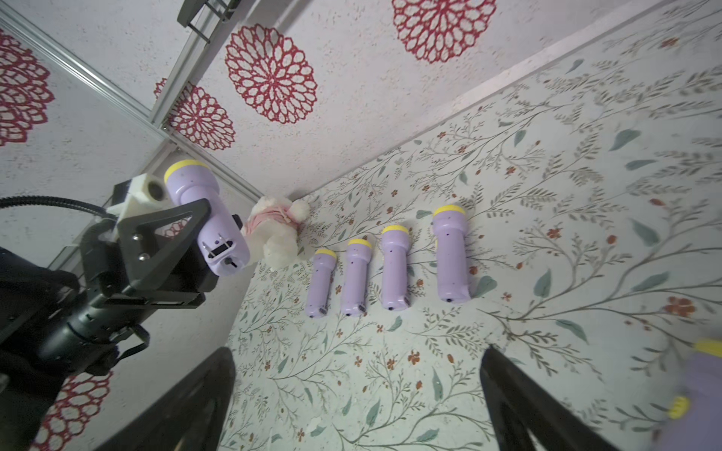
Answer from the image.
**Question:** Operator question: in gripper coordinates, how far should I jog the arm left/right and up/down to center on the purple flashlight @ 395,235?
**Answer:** 5.6 cm to the right and 11.2 cm down.

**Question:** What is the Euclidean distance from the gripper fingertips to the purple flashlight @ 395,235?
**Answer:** 31.5 cm.

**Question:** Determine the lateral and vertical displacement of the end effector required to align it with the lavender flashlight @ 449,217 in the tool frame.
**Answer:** 12.4 cm to the right and 6.3 cm down.

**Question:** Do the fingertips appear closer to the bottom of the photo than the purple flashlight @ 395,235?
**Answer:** Yes.

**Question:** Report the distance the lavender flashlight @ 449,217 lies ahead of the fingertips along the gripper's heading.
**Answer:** 25.2 cm.

